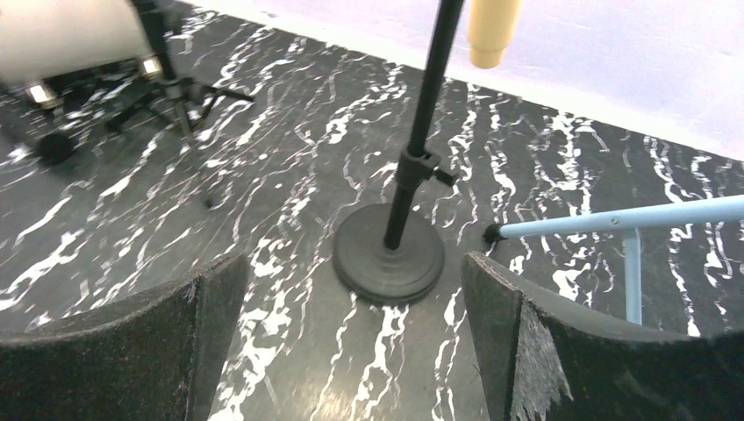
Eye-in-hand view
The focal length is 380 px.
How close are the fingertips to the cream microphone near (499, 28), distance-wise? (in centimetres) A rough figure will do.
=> About 19 centimetres.
